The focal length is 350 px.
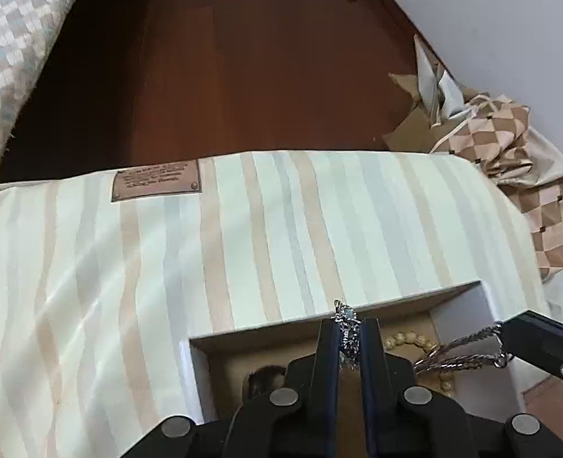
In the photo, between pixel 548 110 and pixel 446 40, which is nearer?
pixel 548 110

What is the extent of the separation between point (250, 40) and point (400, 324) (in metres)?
1.09

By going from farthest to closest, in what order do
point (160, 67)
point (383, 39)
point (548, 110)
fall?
point (383, 39) > point (160, 67) > point (548, 110)

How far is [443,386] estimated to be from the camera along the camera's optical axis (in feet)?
0.71

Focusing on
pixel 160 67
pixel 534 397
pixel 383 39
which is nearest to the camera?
pixel 534 397

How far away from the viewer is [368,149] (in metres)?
0.91

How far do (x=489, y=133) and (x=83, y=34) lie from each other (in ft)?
4.42

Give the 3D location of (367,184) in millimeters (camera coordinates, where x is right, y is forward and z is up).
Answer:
(72, 287, 38)

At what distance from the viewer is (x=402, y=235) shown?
27.0 cm

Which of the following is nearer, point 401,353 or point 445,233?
point 401,353

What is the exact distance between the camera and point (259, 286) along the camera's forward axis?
0.24 m

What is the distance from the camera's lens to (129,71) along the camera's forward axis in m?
0.93

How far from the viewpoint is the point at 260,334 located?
0.585 ft

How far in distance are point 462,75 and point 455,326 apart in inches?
40.16

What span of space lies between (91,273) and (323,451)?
0.22 m

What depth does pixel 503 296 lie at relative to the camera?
0.25 meters

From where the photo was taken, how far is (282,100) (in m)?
0.94

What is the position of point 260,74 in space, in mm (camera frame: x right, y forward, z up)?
(-78, 978, 462)

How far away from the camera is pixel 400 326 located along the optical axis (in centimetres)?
23.6

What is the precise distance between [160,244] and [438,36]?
1.19 m

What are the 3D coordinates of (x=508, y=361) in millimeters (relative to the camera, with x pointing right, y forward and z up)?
(112, 140, -68)

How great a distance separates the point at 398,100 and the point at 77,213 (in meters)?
1.01

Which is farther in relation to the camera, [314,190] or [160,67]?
[160,67]
